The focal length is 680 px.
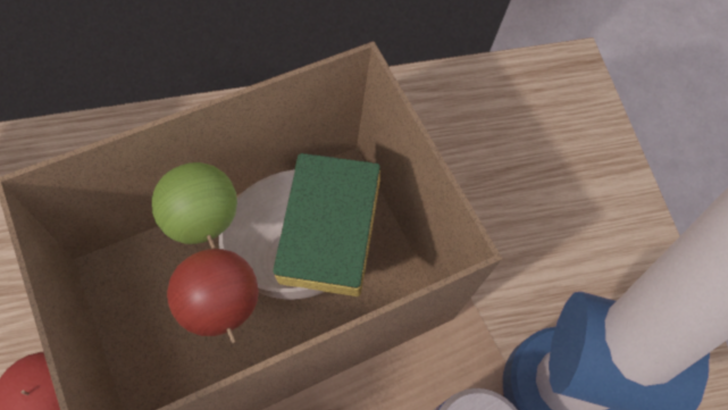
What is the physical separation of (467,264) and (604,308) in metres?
0.107

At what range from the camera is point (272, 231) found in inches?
23.24

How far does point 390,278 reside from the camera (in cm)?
63.5

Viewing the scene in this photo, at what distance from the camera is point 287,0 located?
891 millimetres

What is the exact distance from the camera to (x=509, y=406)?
1.579 feet

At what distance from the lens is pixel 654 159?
1619 mm

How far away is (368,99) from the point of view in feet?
1.948

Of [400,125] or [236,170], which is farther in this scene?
[236,170]

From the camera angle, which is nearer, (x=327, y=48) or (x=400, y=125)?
(x=400, y=125)

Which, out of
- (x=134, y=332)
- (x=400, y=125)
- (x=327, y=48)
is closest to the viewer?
(x=400, y=125)

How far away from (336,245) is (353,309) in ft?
0.492

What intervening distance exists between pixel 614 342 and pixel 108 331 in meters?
0.417

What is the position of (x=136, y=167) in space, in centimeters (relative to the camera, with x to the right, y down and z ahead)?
(-18.1, -3.0, 53.1)

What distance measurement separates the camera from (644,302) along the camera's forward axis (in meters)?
0.403

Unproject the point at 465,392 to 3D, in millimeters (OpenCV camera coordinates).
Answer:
(71, 132, 484)

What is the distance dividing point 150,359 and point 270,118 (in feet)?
0.773

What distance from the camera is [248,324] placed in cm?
60.7
